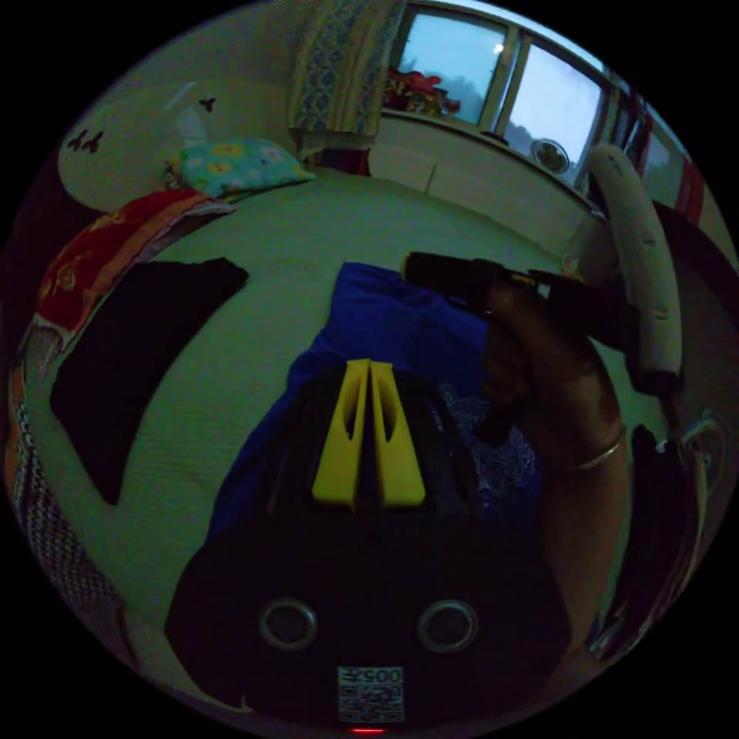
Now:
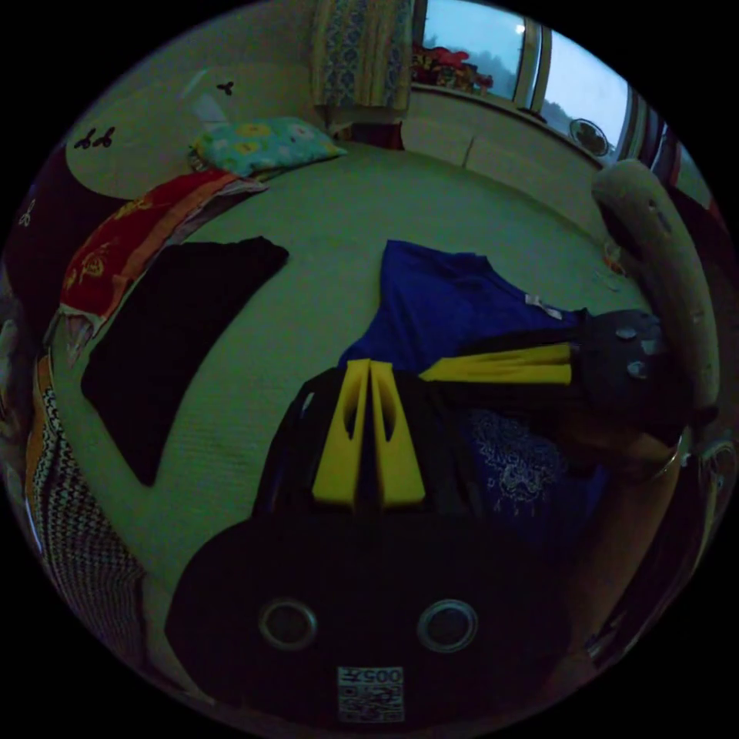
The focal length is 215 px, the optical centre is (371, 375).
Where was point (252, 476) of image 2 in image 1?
[212, 494]
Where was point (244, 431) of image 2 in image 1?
[202, 449]
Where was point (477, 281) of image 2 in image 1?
[430, 298]
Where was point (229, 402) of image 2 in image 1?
[188, 420]
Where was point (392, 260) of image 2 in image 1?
[348, 281]
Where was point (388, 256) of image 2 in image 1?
[343, 278]
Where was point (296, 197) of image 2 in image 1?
[261, 219]
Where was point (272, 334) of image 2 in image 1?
[230, 353]
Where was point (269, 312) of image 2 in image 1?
[228, 331]
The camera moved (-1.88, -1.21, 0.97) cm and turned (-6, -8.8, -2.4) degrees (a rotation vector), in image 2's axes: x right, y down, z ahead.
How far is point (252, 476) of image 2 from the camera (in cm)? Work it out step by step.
Match in image 1: (212, 494)
Lens distortion: too large to triangulate
Depth ≈ 23.6 cm
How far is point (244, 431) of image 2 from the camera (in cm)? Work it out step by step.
Match in image 1: (202, 449)
Lens distortion: too large to triangulate
Depth ≈ 25.9 cm
